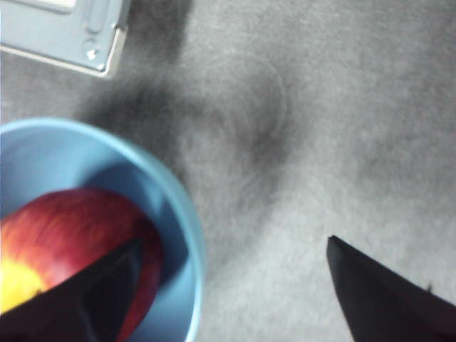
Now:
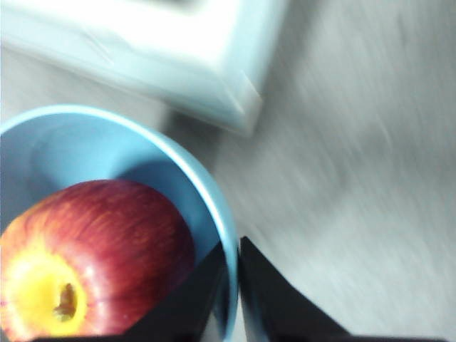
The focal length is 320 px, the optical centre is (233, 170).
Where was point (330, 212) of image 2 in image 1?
[231, 168]
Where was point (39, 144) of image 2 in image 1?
out of view
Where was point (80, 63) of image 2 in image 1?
out of view
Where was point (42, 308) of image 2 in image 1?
out of view
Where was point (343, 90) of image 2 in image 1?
[232, 34]
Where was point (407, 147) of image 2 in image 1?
[300, 91]
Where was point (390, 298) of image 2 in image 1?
[297, 250]
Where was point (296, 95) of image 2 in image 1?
[185, 43]
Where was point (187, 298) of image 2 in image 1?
on the gripper
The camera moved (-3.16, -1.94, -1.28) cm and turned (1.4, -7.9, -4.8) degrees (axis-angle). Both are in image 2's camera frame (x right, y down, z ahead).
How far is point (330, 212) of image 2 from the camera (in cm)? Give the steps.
Same point in image 1: (231, 168)
Lens distortion: small
With the camera's turn undone = (231, 168) rotated by (-1.4, 7.9, 4.8) degrees = (275, 178)
Disparity in x = 275 - 330 = -55 px
Pixels from centre = 275 - 233 = 42 px
Depth = (focal length * move right - pixels from centre * move ahead) / disparity = (320 * (-3.16) - 42 * (-1.28)) / (-55) = (-1011.2 - (-53.76)) / (-55) = -957.44 / (-55) = 17.4 cm
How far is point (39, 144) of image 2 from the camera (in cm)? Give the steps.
Same point in image 1: out of view, so can't triangulate
Estimated depth ≈ 13.8 cm
